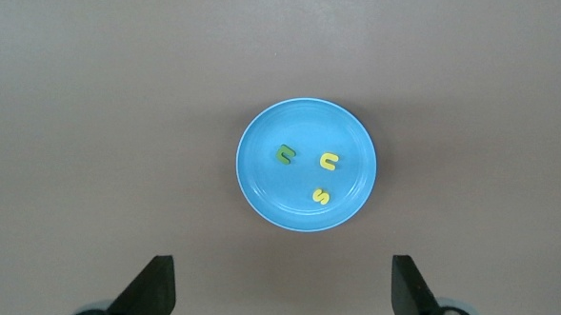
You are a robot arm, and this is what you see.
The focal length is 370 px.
In the eye-in-hand camera, the up/down gap between the gripper's aim and the blue plate at x=311, y=127 is 2.6 centimeters up.
In the gripper's forward direction, the gap from the tips to the blue plate at x=311, y=127 measures 36.7 centimeters.
I need to move sideways to line up with the blue plate at x=311, y=127, and the move is 1.6 centimeters to the right.
